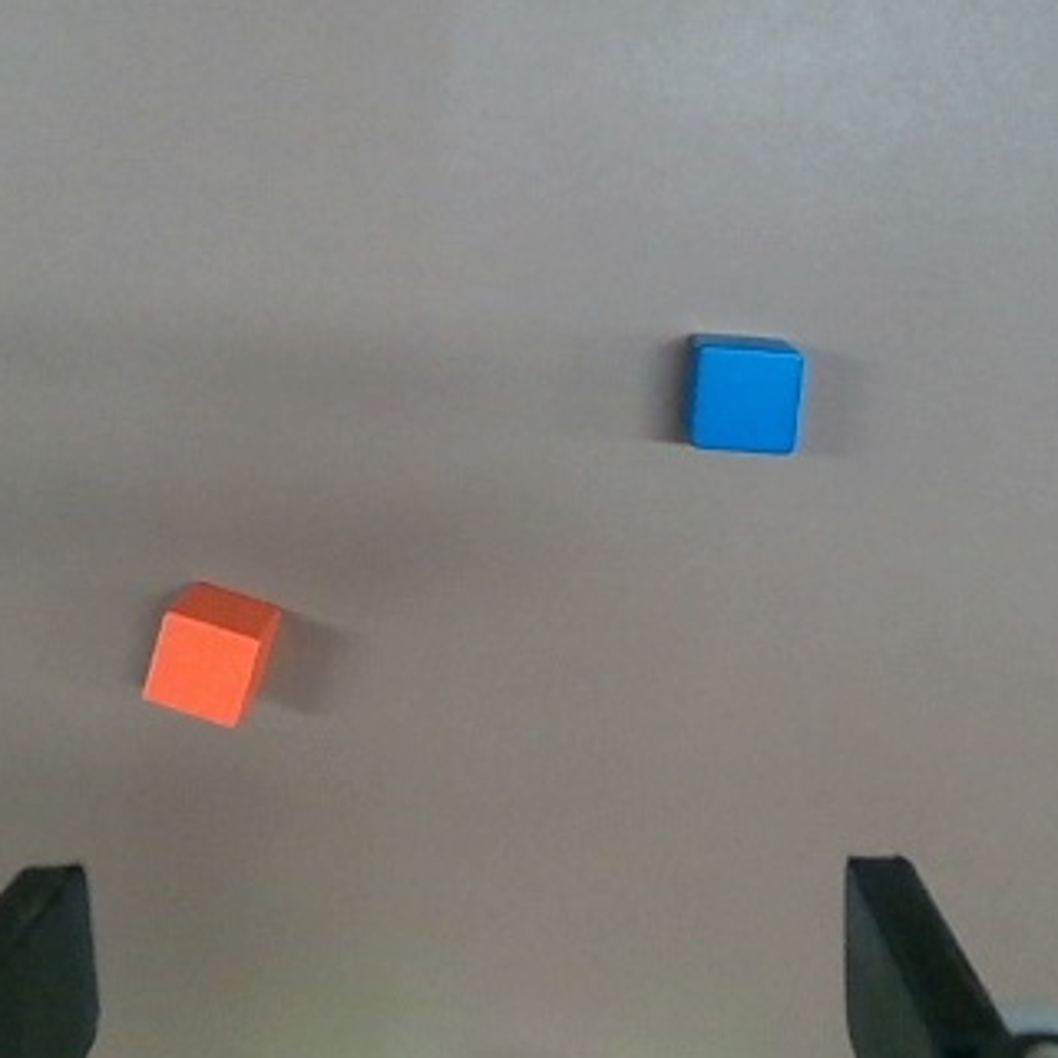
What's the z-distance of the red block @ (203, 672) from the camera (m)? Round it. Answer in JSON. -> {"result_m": 0.64}
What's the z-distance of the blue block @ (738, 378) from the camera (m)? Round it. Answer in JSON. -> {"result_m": 0.60}
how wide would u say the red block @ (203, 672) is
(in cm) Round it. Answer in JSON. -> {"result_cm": 5}
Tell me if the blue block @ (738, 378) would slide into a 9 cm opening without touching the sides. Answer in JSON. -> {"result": true}
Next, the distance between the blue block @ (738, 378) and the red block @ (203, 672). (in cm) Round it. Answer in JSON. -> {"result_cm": 30}
